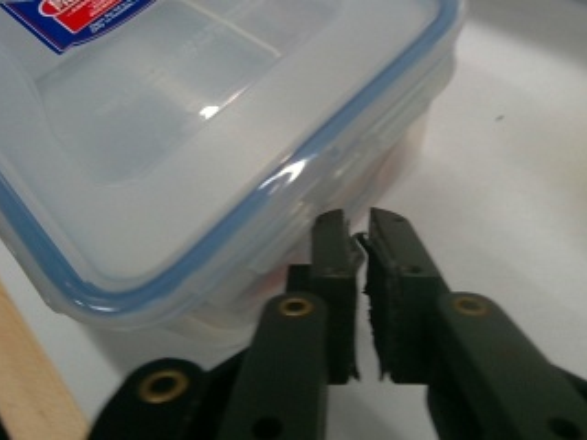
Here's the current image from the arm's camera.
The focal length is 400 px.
Need depth of the spot at pixel (83, 373) from the camera. Roughly is fine. -> 6 in
Can you tell how far the spot at pixel (580, 48) is from the camera? Roughly is fine. -> 7 in
What depth would a depth sensor at the camera report for the spot at pixel (92, 76)? Roughly is fine. -> 4 in
Find the depth of the spot at pixel (470, 222). Roughly is fine. -> 6 in
I'm trying to tell which is farther from the camera, the spot at pixel (312, 365) or the spot at pixel (556, 66). -> the spot at pixel (556, 66)
distance from camera to the spot at pixel (351, 46)? Roughly is fine. -> 4 in
